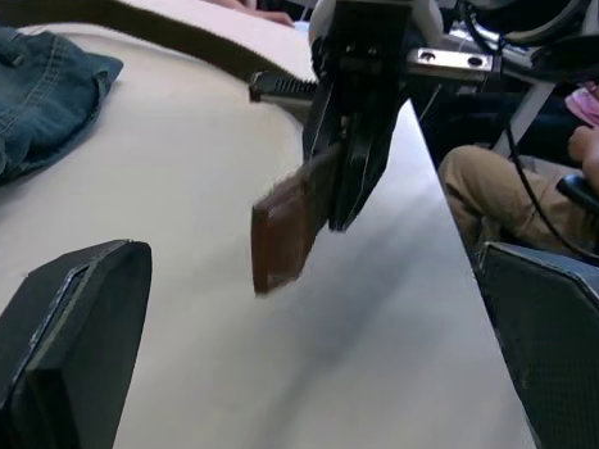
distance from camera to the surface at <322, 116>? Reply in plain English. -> The surface at <322, 116> lies at roughly 24.1 centimeters from the camera.
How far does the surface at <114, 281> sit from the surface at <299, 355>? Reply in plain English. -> The real-world distance between the surface at <299, 355> and the surface at <114, 281> is approximately 17.4 centimeters.
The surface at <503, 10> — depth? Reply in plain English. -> The surface at <503, 10> is at a depth of 31.0 centimeters.
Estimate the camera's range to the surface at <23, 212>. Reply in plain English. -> From the viewpoint of this photo, the surface at <23, 212> is 26.6 centimeters away.
